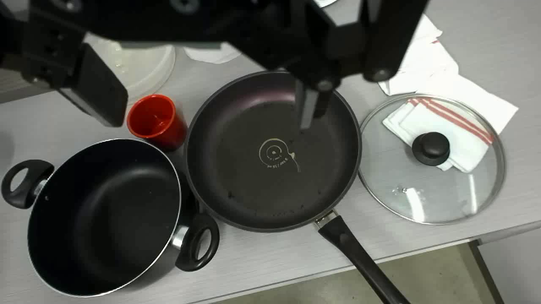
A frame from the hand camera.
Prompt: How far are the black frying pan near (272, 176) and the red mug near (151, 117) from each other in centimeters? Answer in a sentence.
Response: The distance separating the black frying pan near (272, 176) and the red mug near (151, 117) is roughly 26.8cm.

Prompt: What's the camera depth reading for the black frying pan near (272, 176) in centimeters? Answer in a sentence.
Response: The black frying pan near (272, 176) has a depth from the camera of 56.7cm.

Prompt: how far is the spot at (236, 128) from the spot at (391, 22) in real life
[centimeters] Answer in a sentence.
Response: As the crow flies, the spot at (391, 22) to the spot at (236, 128) is 54.1cm.

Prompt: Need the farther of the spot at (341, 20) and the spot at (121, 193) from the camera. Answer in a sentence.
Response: From the camera's viewpoint, the farther of the spot at (341, 20) and the spot at (121, 193) is the spot at (341, 20).

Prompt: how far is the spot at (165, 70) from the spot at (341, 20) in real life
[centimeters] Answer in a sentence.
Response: The actual distance between the spot at (341, 20) and the spot at (165, 70) is close to 40.9cm.

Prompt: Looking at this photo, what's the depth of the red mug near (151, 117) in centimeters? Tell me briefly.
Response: The scene depth at the red mug near (151, 117) is 61.4cm.

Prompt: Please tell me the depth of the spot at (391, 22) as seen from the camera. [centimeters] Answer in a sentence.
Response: In this image, the depth of the spot at (391, 22) is roughly 8.5cm.

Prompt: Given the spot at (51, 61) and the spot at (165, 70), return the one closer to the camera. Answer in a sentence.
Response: Of the spot at (51, 61) and the spot at (165, 70), the camera is closer to the spot at (51, 61).

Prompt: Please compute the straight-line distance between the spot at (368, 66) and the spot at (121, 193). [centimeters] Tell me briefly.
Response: Straight-line distance, the spot at (368, 66) to the spot at (121, 193): 59.6cm.

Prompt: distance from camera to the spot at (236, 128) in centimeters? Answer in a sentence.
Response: Along the camera's viewing axis, the spot at (236, 128) is 61.5cm out.

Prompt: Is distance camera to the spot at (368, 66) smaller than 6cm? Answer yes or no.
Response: no

